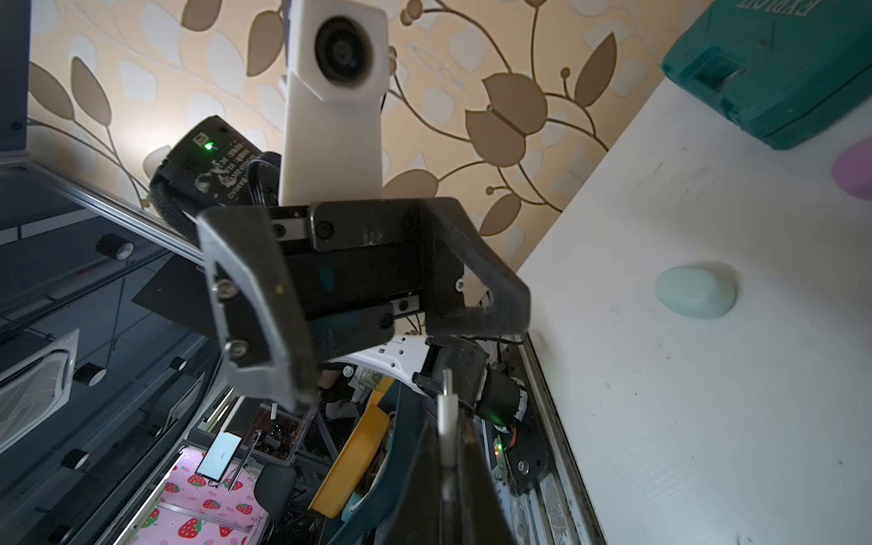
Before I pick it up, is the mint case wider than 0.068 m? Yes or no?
no
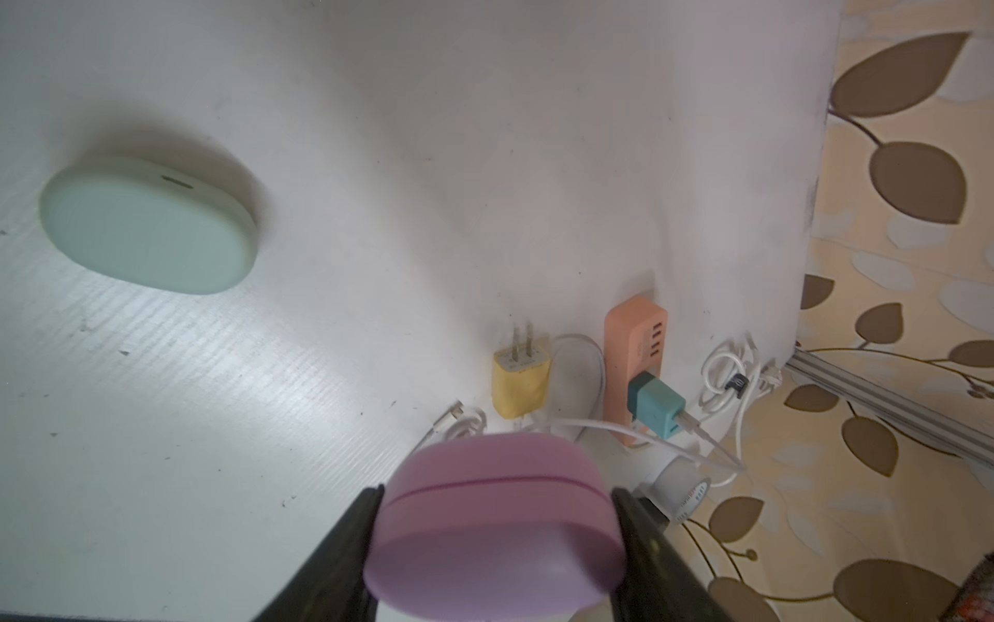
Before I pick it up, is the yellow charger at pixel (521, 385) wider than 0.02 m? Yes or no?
yes
